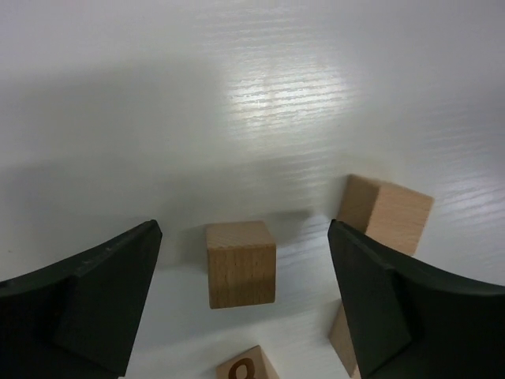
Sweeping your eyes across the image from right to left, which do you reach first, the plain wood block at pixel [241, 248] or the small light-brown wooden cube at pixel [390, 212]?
The small light-brown wooden cube
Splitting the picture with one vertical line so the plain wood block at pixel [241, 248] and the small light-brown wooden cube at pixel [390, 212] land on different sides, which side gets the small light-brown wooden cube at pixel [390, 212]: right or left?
Right
